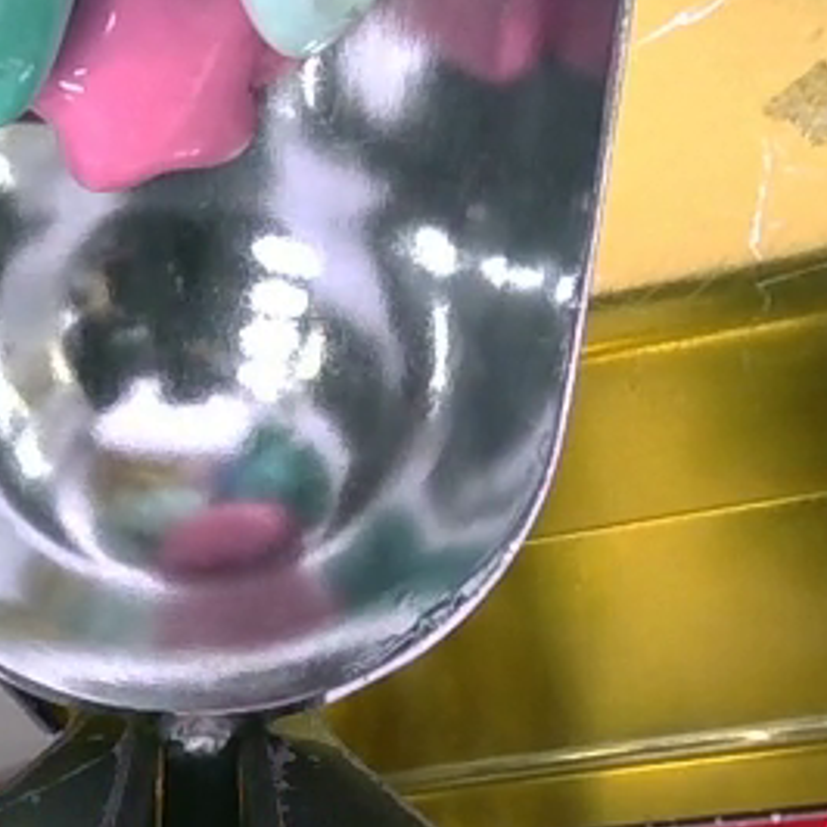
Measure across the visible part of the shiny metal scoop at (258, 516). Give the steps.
True size: about 4.6 cm
Edges: (205, 173), (289, 708)
Size in the image = sqrt((289 - 205)^2 + (708 - 173)^2) = 542 px
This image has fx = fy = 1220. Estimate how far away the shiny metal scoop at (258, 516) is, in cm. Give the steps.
Depth = focal length * true size / size in the image = 1220 * 4.6 / 542 = 10.4 cm
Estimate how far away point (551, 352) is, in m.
0.10
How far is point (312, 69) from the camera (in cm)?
9.5
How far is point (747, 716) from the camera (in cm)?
17.1
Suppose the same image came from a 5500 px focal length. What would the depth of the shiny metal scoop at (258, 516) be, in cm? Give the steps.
Depth = focal length * true size / size in the image = 5500 * 4.6 / 542 = 46.7 cm
